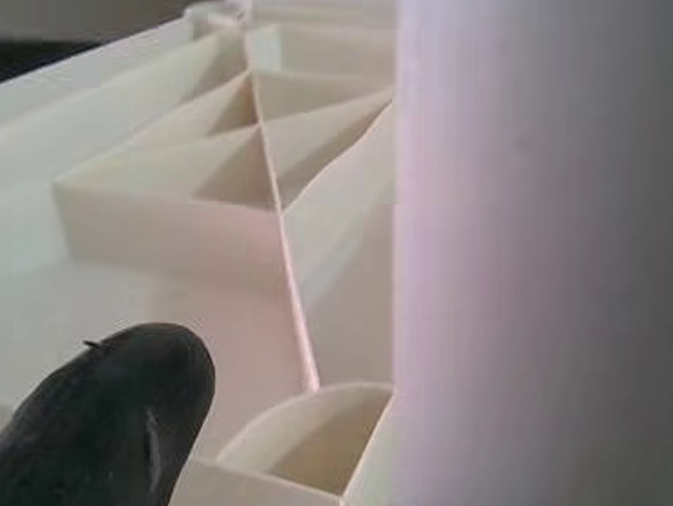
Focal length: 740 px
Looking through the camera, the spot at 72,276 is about 283 millimetres away.
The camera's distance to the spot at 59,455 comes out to 66 millimetres.
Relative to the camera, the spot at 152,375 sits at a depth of 81 millimetres.
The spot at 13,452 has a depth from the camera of 66 millimetres.
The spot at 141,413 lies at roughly 76 millimetres from the camera.
